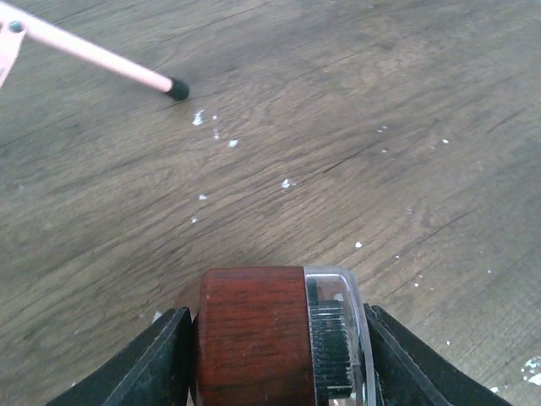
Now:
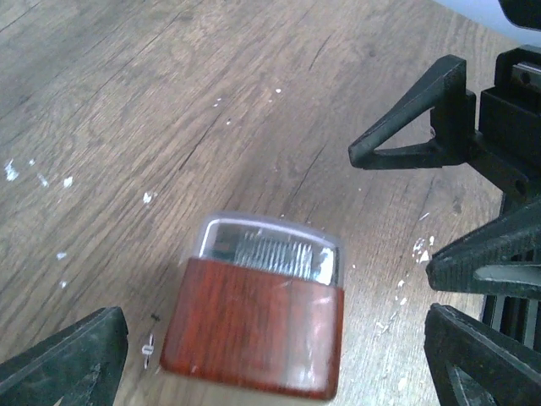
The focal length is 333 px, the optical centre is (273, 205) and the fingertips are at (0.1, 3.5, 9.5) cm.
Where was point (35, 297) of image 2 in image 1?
[171, 219]
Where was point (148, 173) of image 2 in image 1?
[296, 164]
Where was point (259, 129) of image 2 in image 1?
[410, 169]
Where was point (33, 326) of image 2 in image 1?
[160, 239]
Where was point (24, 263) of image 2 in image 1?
[176, 190]
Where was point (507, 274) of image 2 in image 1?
out of view
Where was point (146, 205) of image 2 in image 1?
[282, 190]
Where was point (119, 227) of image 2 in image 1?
[254, 197]
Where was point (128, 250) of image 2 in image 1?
[252, 219]
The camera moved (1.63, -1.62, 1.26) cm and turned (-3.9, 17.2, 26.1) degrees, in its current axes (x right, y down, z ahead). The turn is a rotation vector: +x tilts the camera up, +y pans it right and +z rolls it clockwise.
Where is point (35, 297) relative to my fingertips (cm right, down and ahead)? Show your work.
Match in image 1: (171, 219)
Lens distortion: small, but the shift is too small to rely on once the turn is undone
Estimated depth: about 23.9 cm
Right of the camera: about -17.4 cm
Down from the camera: about 6.7 cm
Offset = (right, down, depth) - fingertips = (-17.4, 6.7, 23.9) - (0.1, 3.5, 9.5) = (-17.5, 3.2, 14.4) cm
Between the fingers? no
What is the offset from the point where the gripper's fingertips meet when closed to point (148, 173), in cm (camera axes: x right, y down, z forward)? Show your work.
Match in image 1: (296, 164)
Lens distortion: small
Corrected for the turn = (296, 164) rotated by (3.9, -17.2, -26.1) degrees = (171, 157)
Disparity in x = 171 - 148 = 23 px
Pixels from centre = 171 - 273 = -102 px
Depth = (focal length * move right - pixels from centre * move ahead) / disparity = (333 * 1.63 - (-102) * 1.26) / 23 = (542.79 - (-128.52)) / 23 = 671.31 / 23 = 29.2 cm
Right of the camera = (x - centre x) * depth / focal length = (148 - 273) * 29.2 / 333 = -11.0 cm
Down from the camera = (y - centre y) * depth / focal length = (173 - 205) * 29.2 / 333 = -2.8 cm
Offset = (right, down, depth) - fingertips = (-11.0, -2.8, 29.2) - (0.1, 3.5, 9.5) = (-11.1, -6.3, 19.7) cm
Between the fingers? no
